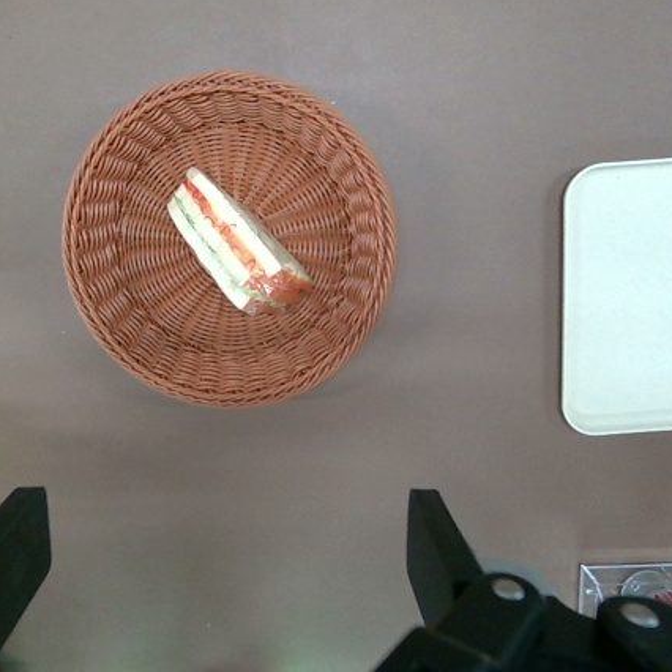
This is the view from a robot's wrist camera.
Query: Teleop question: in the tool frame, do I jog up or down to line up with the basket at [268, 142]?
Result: Up
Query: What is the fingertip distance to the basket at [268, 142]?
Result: About 43.7 centimeters
